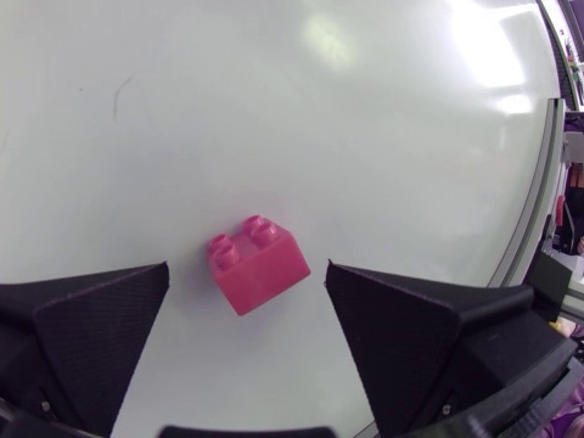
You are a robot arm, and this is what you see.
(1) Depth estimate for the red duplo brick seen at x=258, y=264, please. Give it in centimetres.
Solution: 10.2
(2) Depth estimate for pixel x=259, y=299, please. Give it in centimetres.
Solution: 10.5
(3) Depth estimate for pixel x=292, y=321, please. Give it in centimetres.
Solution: 14.9
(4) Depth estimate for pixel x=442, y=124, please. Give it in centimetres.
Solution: 17.0
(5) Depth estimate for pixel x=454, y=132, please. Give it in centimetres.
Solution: 17.8
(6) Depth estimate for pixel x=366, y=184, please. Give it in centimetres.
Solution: 15.0
